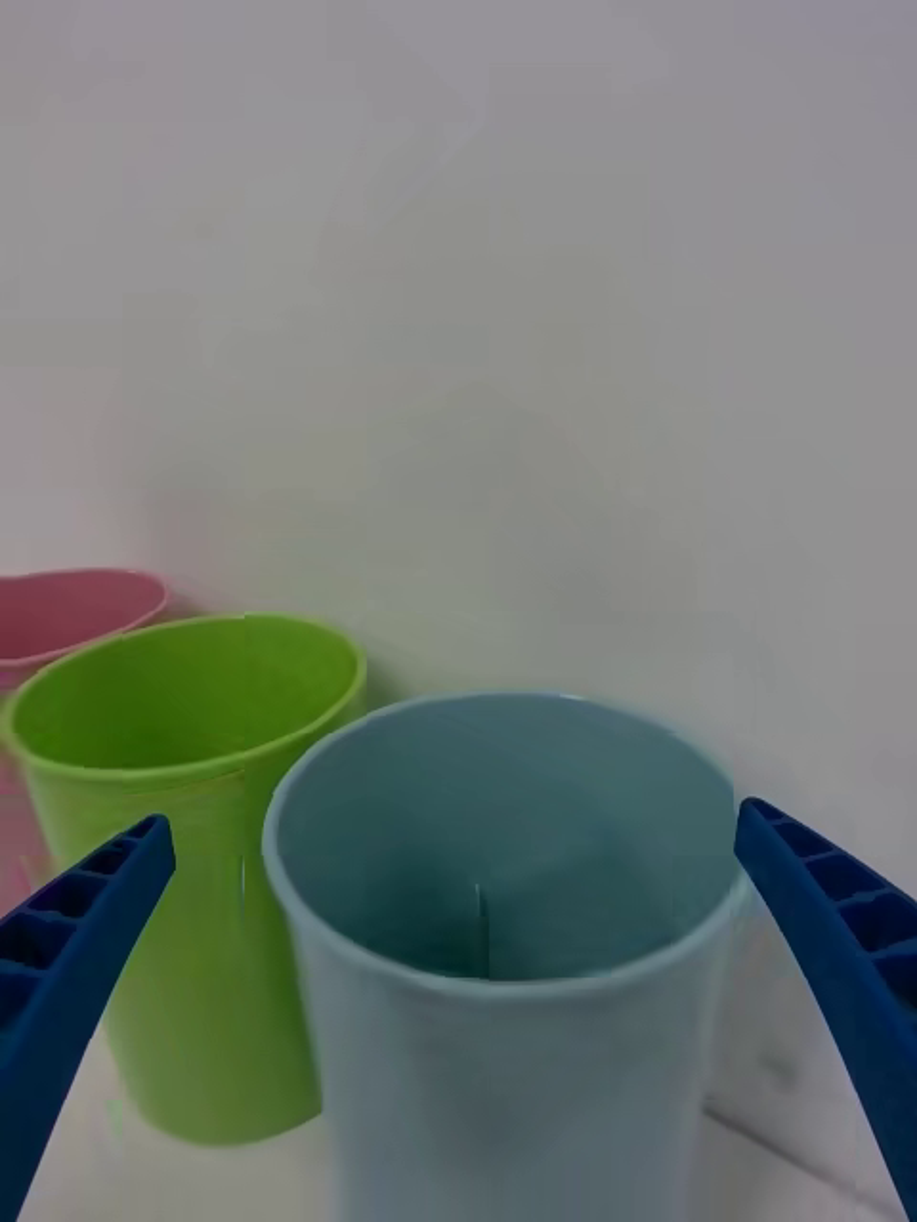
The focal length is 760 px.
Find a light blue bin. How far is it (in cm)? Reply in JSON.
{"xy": [505, 1032], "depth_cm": 19.4}
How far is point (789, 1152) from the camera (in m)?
0.357
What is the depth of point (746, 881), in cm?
21.5
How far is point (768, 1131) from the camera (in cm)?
36.1
